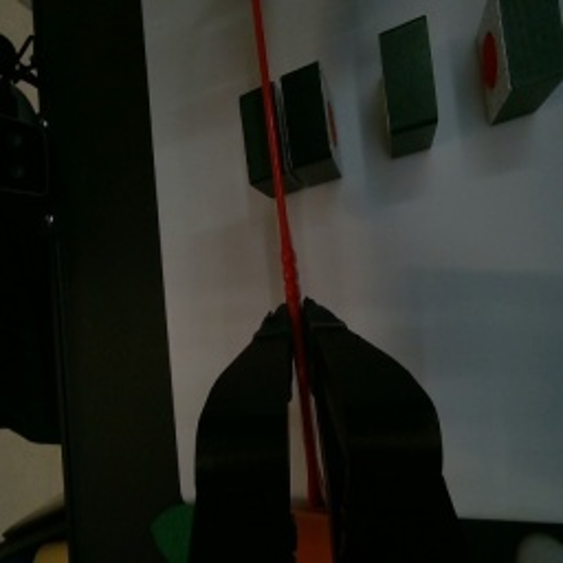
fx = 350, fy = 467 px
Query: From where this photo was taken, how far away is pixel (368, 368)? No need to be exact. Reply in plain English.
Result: The range from the camera to pixel (368, 368) is 0.09 m.
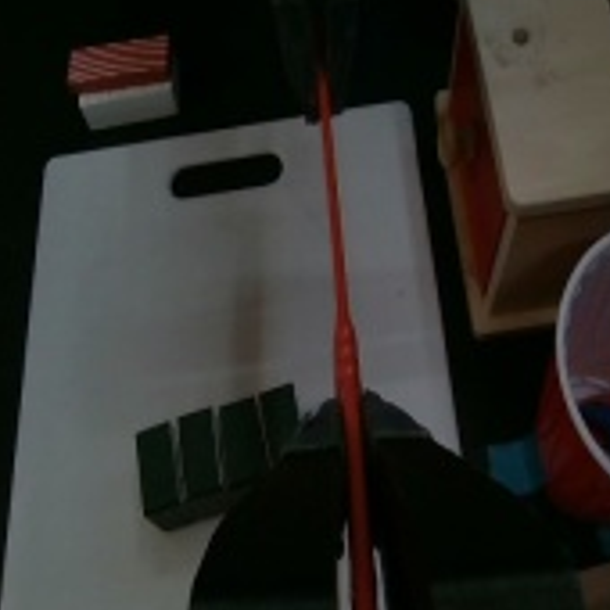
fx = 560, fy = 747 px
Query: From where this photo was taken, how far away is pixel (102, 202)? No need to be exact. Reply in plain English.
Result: The range from the camera to pixel (102, 202) is 0.45 m.
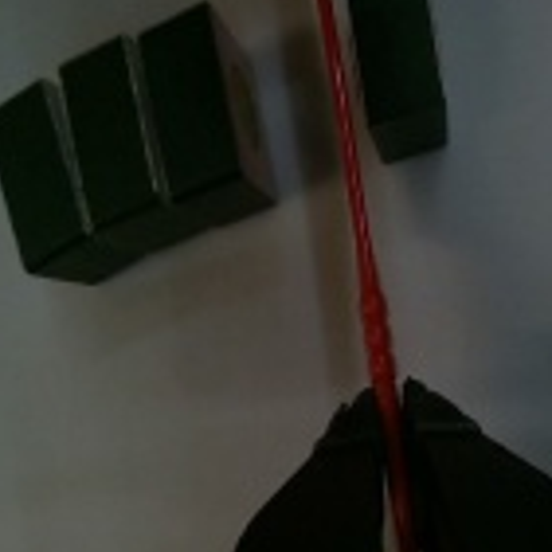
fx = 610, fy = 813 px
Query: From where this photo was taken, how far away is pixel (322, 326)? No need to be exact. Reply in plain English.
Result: The range from the camera to pixel (322, 326) is 0.20 m.
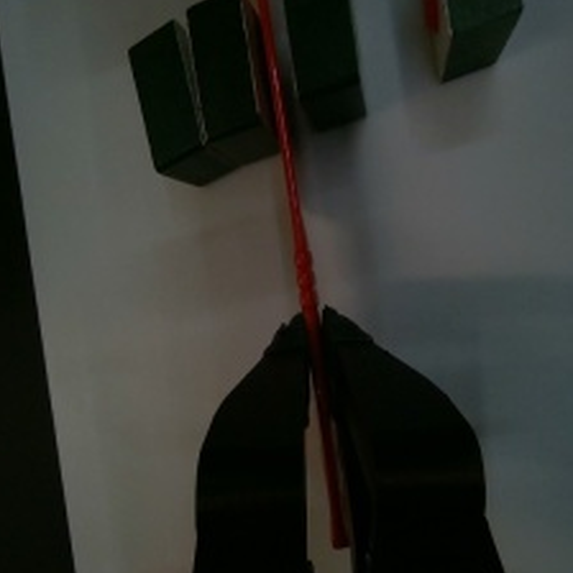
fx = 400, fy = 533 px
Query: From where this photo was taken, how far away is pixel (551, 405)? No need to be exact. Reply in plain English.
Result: The range from the camera to pixel (551, 405) is 0.15 m.
